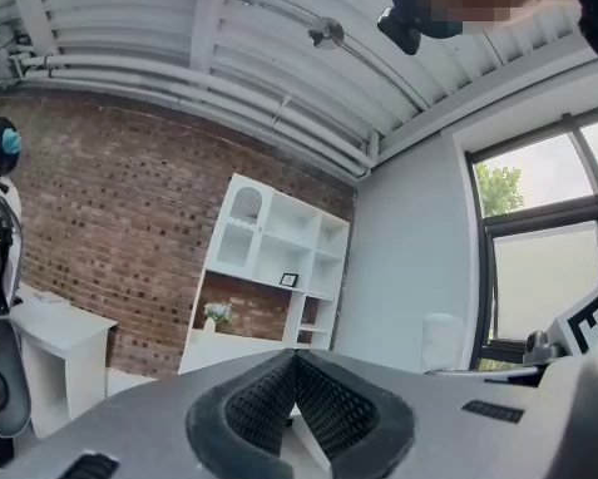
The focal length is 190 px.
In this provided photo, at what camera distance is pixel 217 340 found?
1.140 metres

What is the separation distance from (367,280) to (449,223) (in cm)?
81.9

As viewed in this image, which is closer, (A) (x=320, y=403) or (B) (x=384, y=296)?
(A) (x=320, y=403)

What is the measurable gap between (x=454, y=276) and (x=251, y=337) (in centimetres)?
146.7

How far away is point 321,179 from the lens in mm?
1952

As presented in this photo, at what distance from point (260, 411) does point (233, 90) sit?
166.6cm

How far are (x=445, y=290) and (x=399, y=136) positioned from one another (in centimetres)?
142.7

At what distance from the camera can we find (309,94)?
5.038 feet

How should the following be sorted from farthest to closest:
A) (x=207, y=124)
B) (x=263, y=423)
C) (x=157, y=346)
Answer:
(x=207, y=124), (x=157, y=346), (x=263, y=423)

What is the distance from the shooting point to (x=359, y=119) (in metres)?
1.722

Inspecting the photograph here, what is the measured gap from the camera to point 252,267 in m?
1.133

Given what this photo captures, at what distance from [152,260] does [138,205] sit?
16.71 inches

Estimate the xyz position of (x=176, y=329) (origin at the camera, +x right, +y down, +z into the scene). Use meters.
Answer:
(-0.864, 0.621, 1.097)

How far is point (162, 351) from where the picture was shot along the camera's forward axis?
1.013 m

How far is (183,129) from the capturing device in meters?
1.362

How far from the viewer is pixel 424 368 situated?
142 millimetres

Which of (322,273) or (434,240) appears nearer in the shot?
(434,240)

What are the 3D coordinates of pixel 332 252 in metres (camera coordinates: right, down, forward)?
(0.294, 0.113, 1.628)

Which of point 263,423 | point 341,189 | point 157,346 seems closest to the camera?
point 263,423

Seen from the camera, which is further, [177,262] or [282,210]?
[282,210]

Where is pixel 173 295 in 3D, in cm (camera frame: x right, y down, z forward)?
(-87.8, 38.1, 113.9)

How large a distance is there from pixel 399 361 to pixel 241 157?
2.067 m

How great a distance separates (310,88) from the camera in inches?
58.42
